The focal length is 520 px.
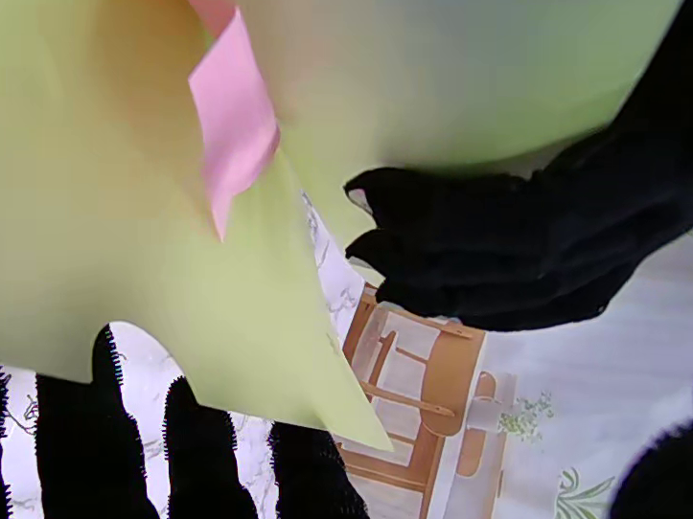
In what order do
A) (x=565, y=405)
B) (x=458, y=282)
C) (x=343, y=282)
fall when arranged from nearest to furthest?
(x=458, y=282), (x=343, y=282), (x=565, y=405)

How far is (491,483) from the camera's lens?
0.62m

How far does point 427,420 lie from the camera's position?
67.7 centimetres

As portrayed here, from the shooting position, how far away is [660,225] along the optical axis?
0.17 m

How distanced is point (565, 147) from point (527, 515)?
546mm

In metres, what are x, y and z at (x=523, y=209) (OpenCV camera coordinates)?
(0.045, -0.013, 0.152)

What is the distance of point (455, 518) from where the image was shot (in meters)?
0.60

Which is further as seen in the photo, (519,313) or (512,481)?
(512,481)

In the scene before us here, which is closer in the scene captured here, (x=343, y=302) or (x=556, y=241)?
(x=556, y=241)

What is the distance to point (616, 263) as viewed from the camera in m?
0.19

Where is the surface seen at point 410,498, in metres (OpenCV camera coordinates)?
(0.072, 0.277, 0.615)

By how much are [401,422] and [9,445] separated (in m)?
0.55

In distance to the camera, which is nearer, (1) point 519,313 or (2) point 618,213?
(2) point 618,213

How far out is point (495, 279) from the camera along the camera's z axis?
177 mm

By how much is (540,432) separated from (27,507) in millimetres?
591

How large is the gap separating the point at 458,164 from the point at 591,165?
0.109 ft

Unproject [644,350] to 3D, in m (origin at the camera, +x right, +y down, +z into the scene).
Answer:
(0.357, 0.115, 0.721)

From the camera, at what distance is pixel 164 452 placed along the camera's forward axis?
0.28 m

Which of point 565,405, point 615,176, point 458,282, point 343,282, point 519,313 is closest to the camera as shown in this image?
point 615,176

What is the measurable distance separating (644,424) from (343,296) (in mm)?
372

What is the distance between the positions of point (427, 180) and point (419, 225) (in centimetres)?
1.5

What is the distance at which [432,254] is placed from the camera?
0.17 m

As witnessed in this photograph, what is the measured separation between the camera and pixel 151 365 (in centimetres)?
26.3
